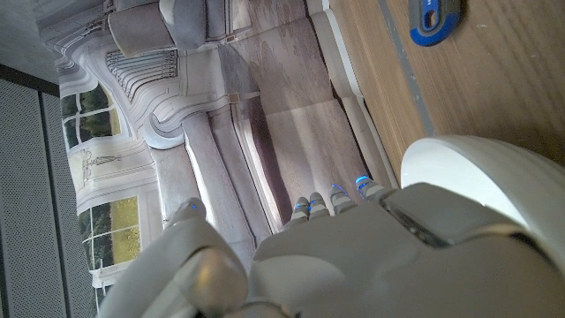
From the lens, pixel (80, 230) is about 55.9 centimeters away.
Measured in 3D, the distance from pixel (342, 138) to pixel (80, 230) is 75.0 centimeters.
The range from the camera to pixel (458, 20) is 16.1 centimeters.
Between pixel (277, 158) and pixel (329, 45), the distance is 29.0 centimeters.
In terms of distance to the camera, between pixel (262, 13) and pixel (342, 138) the larger belongs to pixel (262, 13).
The picture puts pixel (329, 45) at a depth of 46.5 centimeters.
Seen from the camera, of pixel (237, 66) and pixel (277, 158) the further one is pixel (237, 66).
